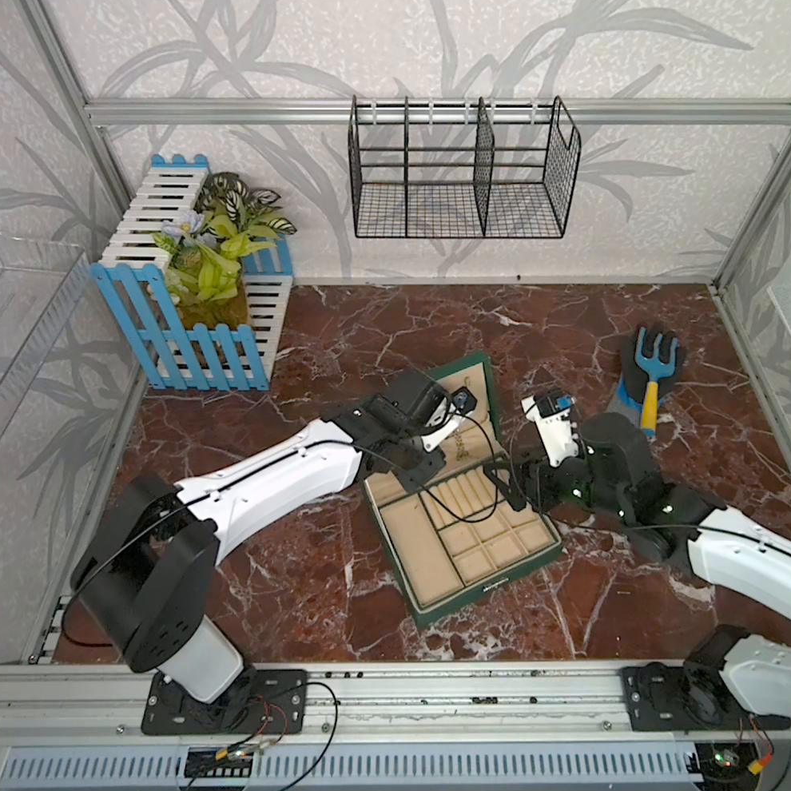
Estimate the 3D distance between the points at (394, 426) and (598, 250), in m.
0.742
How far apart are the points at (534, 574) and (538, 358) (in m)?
0.402
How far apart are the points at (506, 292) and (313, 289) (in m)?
0.403
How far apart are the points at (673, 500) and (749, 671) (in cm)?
19.1
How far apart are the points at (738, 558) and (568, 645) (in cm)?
35.0
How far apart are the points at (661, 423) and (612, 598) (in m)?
0.318
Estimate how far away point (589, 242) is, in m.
1.210
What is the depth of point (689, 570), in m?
0.586
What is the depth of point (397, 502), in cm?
86.9
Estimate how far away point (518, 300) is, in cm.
120.8
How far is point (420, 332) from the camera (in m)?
1.154
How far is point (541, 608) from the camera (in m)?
0.827
